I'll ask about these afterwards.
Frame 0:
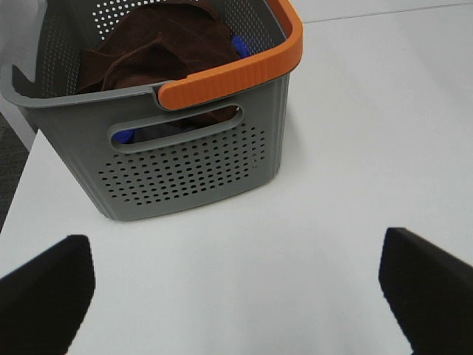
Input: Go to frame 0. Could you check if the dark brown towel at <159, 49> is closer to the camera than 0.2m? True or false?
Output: False.
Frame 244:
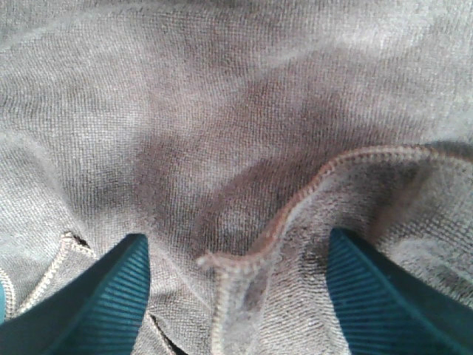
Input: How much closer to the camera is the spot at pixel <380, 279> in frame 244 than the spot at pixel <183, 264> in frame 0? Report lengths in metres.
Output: 0.306m.
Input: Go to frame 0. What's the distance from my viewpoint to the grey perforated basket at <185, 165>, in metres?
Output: Approx. 0.371m.
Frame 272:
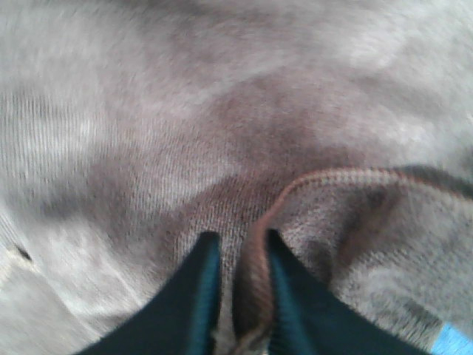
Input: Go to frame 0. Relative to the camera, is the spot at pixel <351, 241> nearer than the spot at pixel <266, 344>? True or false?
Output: False.
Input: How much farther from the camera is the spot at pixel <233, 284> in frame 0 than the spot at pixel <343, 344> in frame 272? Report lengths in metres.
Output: 0.313m.
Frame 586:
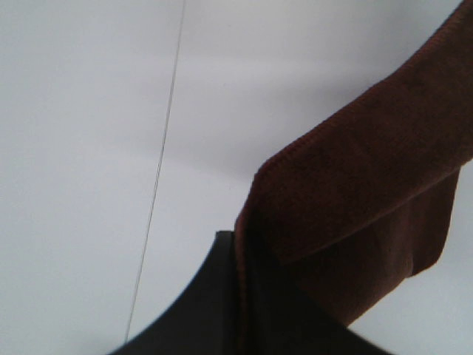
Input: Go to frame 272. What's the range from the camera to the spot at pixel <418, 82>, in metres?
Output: Approx. 0.120m.
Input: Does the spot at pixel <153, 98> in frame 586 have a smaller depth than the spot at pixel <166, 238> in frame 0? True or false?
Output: False.
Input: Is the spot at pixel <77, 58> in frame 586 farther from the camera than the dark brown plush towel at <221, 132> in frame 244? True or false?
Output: True.
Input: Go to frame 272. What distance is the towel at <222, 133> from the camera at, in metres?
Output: Approx. 0.136m.
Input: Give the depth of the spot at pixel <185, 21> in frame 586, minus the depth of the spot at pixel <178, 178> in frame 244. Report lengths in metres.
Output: 0.401m.
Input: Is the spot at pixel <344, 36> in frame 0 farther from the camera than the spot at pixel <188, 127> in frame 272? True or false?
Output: True.
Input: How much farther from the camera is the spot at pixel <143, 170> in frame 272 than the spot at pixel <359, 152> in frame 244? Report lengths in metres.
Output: 0.020m.
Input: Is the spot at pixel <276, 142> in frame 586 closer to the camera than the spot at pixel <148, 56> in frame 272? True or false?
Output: False.
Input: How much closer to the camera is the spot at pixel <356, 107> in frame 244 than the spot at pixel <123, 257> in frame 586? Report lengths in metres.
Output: 0.438m.
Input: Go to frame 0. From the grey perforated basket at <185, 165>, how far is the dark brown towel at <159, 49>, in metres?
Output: Approx. 0.178m.
